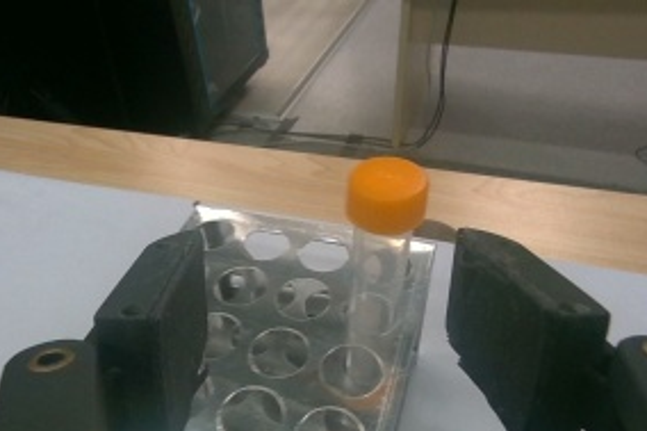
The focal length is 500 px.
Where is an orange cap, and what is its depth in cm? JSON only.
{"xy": [388, 181], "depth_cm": 12.8}
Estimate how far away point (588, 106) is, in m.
1.674
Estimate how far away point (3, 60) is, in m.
1.320
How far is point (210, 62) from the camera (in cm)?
154.8
